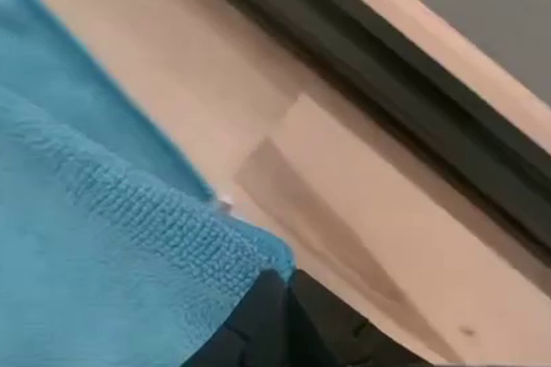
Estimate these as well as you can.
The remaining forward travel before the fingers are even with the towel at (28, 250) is 3.0cm.
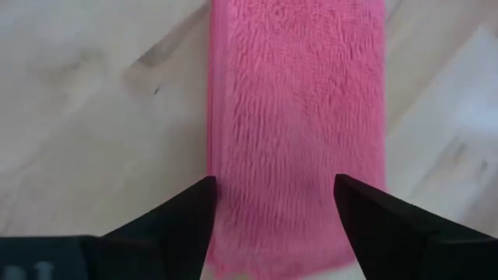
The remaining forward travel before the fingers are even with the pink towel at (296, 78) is 4.0cm.
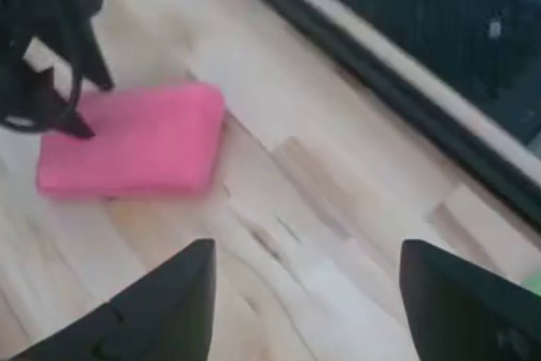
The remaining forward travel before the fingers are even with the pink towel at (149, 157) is 27.6cm.
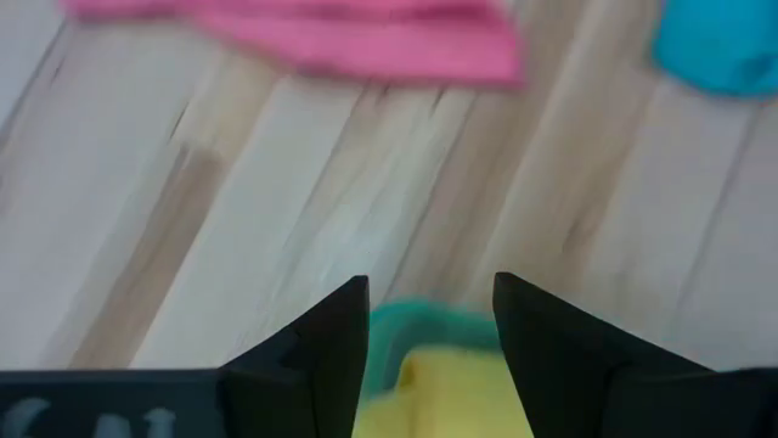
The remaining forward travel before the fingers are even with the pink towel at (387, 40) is 11.8cm.
